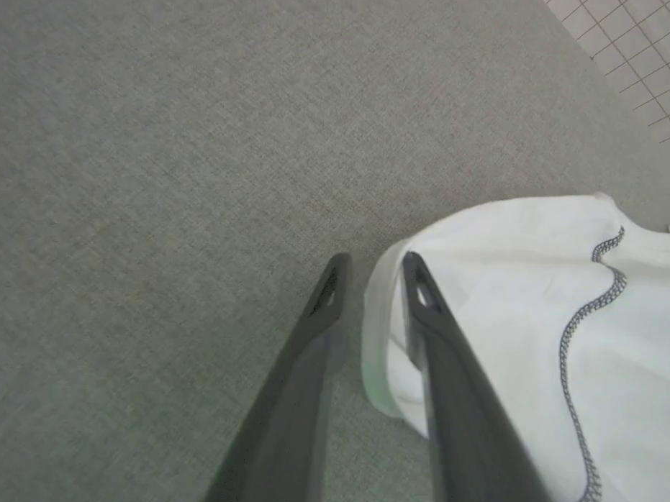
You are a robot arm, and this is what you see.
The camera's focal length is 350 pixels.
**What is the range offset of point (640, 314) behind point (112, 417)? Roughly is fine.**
8 centimeters

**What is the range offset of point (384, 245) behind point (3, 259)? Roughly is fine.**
4 centimeters

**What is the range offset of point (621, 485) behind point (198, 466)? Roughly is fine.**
5 centimeters

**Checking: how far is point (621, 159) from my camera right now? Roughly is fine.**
26 centimeters

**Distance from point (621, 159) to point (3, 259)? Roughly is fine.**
37 centimeters

